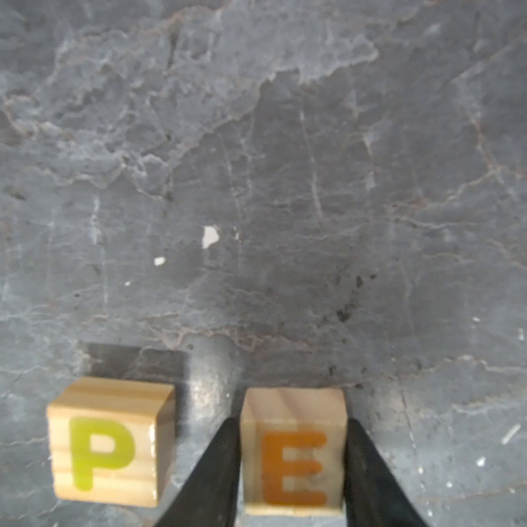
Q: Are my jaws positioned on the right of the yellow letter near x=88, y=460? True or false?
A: True.
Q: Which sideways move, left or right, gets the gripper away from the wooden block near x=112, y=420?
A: Right.
